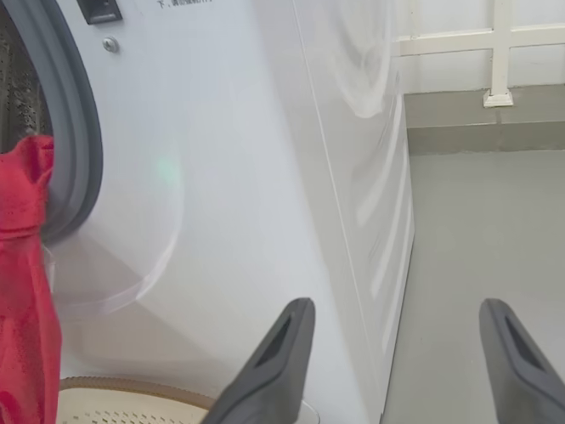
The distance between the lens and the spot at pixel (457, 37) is 85.3 centimetres.
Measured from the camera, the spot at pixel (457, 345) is 50.7 centimetres away.
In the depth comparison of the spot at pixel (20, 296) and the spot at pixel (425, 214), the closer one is the spot at pixel (20, 296).
